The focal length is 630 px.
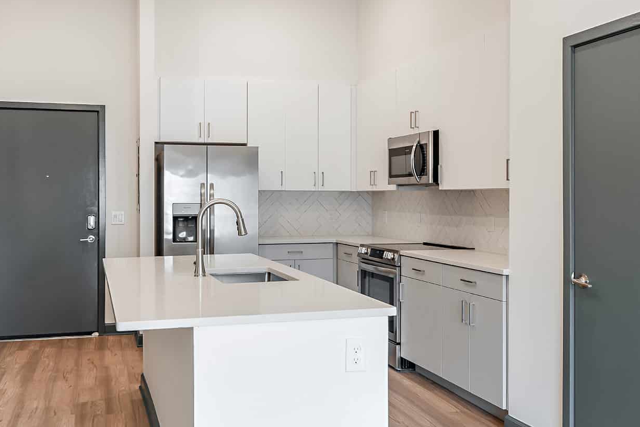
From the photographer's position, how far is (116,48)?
5468 mm

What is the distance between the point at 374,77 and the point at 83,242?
9.64 ft

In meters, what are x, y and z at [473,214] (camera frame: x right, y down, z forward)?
(1.07, 0.00, 4.50)

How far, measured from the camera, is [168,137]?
5.21 m

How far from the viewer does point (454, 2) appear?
172 inches

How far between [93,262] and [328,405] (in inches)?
151

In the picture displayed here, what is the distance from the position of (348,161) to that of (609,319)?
10.7ft

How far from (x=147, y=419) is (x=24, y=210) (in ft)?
8.70

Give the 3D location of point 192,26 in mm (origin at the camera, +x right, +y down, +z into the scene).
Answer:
(-1134, -1650, 5419)

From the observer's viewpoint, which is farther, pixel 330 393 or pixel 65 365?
pixel 65 365

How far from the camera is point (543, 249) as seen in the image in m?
3.10

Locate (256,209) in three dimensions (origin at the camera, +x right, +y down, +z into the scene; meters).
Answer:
(-0.52, -0.03, 5.06)

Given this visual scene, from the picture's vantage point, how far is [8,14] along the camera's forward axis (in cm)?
515

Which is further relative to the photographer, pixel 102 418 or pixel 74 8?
pixel 74 8

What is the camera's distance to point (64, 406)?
3616mm

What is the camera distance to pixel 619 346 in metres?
2.70

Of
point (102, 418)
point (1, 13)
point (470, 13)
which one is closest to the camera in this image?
point (102, 418)

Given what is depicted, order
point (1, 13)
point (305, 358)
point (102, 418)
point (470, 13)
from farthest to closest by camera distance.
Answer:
point (1, 13), point (470, 13), point (102, 418), point (305, 358)

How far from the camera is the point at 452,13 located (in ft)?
14.4

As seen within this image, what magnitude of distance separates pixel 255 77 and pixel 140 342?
2.54 meters

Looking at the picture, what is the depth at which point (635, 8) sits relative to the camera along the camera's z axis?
2.58 metres

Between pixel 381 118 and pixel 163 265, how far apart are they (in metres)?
2.58

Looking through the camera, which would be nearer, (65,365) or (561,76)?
(561,76)
